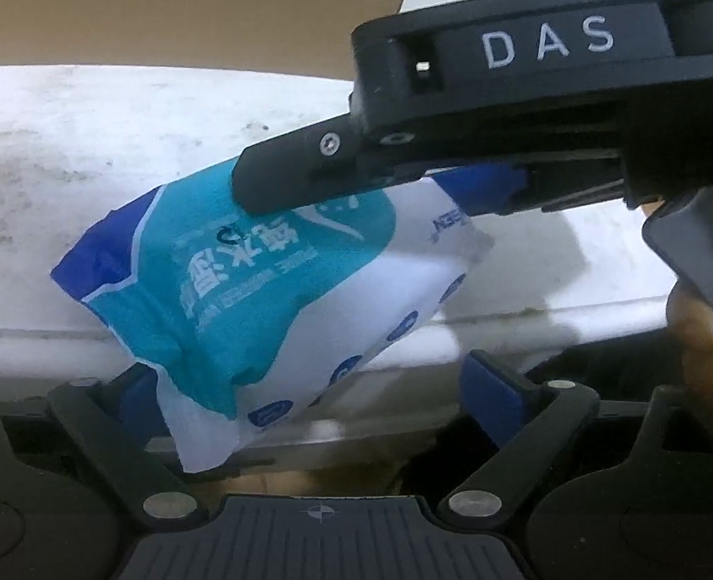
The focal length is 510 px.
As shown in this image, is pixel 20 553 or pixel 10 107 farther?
pixel 10 107

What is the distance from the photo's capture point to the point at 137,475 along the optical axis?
0.221 feet

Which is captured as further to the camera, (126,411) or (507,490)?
(126,411)

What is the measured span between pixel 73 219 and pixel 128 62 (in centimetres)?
8.0

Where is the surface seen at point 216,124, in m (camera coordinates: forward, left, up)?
(0.207, 0.060, 0.071)

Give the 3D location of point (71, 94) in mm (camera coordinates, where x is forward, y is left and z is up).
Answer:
(193, 130, 86)

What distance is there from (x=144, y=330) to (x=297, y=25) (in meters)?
0.149

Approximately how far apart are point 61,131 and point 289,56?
10.6 centimetres

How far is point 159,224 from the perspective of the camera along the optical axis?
0.373 ft

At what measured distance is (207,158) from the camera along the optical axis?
0.196 m

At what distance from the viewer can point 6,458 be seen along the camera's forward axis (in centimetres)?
6.2

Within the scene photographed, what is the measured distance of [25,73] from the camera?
0.191 metres

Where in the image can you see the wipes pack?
(267,292)

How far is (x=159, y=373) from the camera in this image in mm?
111

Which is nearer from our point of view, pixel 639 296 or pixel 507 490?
pixel 507 490

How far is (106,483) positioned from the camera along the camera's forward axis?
0.065 m

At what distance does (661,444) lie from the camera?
6.9 cm

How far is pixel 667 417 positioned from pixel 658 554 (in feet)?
0.112
